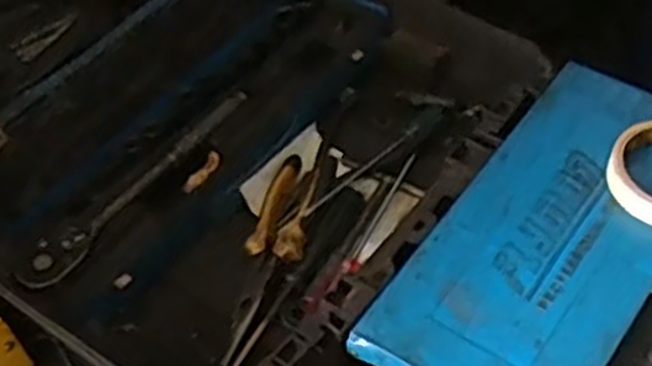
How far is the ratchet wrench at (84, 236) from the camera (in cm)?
69.3
